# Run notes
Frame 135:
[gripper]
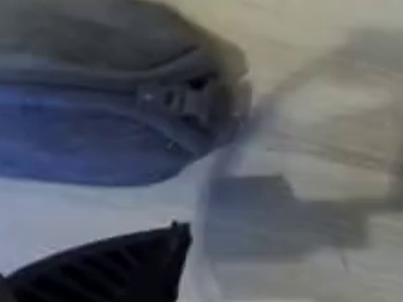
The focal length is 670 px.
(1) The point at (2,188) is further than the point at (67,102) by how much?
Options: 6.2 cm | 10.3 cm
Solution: 10.3 cm
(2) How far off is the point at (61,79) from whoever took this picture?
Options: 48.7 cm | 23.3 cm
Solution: 23.3 cm
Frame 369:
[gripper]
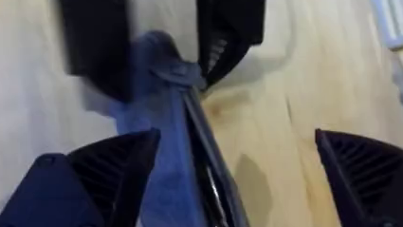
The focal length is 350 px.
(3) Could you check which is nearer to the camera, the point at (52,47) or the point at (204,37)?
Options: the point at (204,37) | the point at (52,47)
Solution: the point at (204,37)
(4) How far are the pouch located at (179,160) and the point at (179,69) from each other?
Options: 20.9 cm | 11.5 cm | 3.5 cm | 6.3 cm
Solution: 6.3 cm
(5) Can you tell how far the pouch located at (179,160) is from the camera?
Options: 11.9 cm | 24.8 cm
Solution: 24.8 cm
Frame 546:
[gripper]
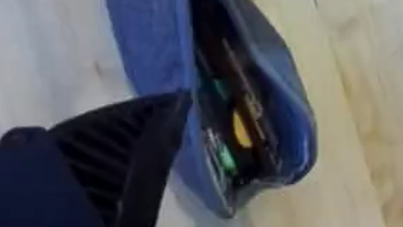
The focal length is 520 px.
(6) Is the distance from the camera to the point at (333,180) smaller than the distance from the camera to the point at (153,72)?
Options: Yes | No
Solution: No
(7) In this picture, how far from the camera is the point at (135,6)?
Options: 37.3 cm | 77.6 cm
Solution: 37.3 cm
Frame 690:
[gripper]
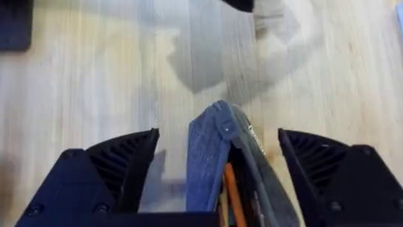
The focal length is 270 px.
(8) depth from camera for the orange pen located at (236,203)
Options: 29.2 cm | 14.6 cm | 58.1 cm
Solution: 29.2 cm
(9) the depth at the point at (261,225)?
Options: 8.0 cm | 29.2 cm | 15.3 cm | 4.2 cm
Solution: 29.2 cm
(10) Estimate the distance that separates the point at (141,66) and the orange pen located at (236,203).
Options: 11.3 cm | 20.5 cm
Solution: 20.5 cm
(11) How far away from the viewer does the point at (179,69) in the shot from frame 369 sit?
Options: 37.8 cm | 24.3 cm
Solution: 24.3 cm
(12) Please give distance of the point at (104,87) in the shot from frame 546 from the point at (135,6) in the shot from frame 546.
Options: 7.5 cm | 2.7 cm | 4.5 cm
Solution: 7.5 cm
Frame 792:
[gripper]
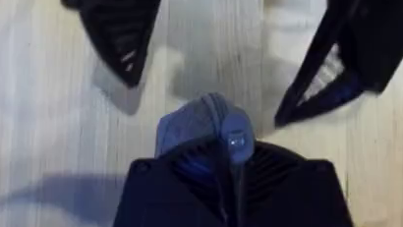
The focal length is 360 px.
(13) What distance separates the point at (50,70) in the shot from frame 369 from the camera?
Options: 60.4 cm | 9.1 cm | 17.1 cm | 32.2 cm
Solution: 32.2 cm
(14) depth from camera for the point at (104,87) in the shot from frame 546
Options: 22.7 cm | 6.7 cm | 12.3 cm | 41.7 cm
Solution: 41.7 cm
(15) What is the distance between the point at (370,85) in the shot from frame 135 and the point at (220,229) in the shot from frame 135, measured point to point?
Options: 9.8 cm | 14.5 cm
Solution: 9.8 cm
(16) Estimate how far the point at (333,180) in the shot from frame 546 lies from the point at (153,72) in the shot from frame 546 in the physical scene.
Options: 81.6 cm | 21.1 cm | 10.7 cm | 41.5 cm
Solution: 21.1 cm
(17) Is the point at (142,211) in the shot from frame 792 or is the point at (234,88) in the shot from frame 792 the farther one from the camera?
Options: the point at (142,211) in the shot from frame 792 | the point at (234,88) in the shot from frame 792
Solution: the point at (234,88) in the shot from frame 792
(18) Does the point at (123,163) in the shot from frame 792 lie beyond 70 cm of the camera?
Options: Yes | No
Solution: No
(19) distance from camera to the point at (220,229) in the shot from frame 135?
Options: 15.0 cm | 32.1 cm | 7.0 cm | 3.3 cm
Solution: 32.1 cm
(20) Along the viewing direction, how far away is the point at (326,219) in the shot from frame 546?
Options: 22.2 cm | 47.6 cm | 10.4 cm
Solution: 47.6 cm
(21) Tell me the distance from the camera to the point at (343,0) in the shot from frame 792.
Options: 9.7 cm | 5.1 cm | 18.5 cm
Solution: 18.5 cm
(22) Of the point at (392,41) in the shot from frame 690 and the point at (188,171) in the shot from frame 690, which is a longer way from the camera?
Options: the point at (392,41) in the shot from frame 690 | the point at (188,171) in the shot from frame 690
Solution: the point at (392,41) in the shot from frame 690
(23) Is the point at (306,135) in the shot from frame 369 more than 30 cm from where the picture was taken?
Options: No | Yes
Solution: Yes
